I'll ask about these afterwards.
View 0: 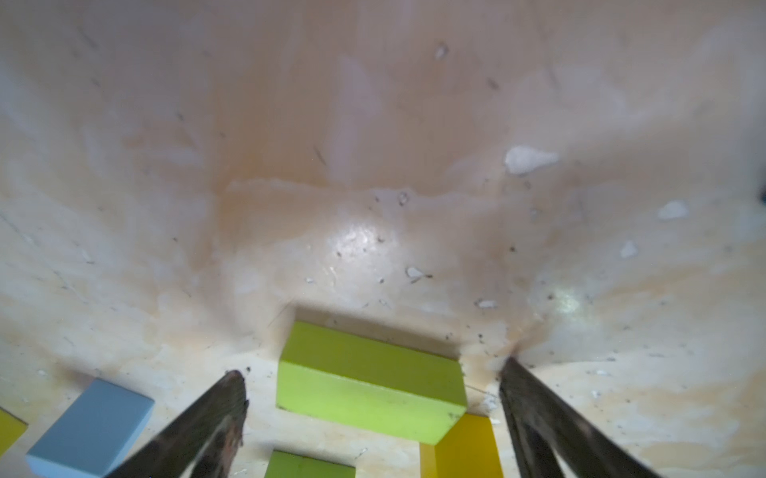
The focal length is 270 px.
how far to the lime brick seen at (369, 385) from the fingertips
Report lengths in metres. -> 0.014 meters.
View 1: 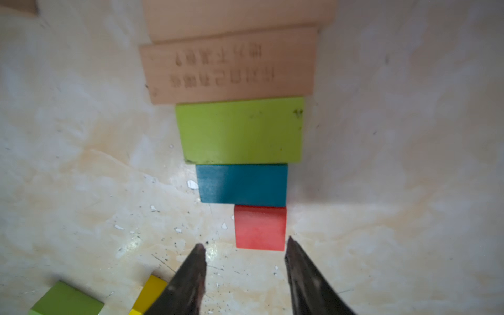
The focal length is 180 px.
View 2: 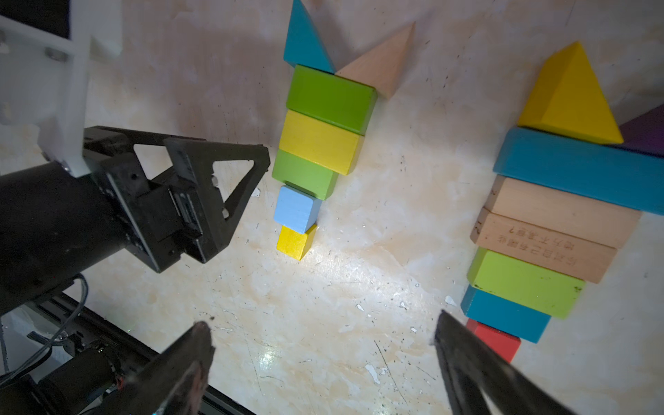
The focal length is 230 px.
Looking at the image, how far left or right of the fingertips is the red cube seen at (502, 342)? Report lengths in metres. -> Right: 0.135 meters.
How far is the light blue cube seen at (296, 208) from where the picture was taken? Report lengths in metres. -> 0.192 meters.
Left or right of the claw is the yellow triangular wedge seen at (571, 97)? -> Right.
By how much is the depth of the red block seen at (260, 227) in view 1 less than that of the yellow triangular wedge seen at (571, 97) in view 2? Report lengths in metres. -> 0.026 meters.
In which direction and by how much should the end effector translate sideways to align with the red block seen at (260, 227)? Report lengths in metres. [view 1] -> Right: 0.008 meters.
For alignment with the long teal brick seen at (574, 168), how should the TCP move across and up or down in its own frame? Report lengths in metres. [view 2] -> Right: 0.157 meters, up: 0.039 meters.
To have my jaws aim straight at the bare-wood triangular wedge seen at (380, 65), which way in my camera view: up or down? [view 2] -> Up.
